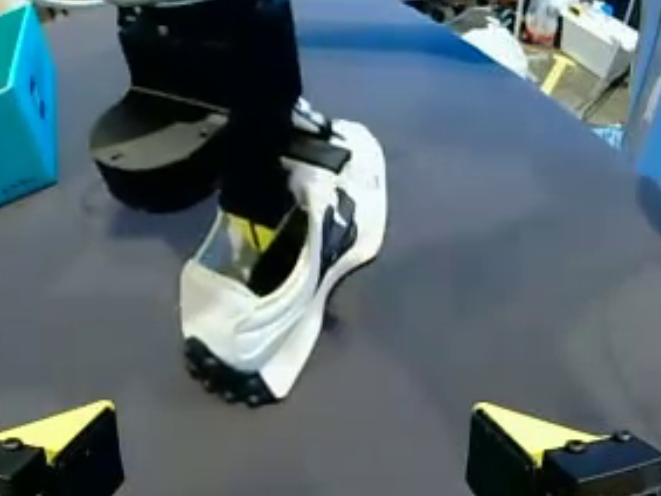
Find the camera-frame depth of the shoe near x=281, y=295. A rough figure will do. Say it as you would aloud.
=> thirty-three centimetres
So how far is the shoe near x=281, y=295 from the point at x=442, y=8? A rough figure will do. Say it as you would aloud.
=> two hundred seventy-seven centimetres
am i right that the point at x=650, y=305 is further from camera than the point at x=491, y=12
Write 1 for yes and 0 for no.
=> 0
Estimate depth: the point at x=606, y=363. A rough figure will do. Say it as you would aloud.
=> thirty-six centimetres
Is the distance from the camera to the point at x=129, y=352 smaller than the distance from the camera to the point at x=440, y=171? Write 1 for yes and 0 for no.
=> 1
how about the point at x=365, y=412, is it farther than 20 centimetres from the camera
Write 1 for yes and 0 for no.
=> 1
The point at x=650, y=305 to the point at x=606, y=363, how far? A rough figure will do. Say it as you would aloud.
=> nine centimetres
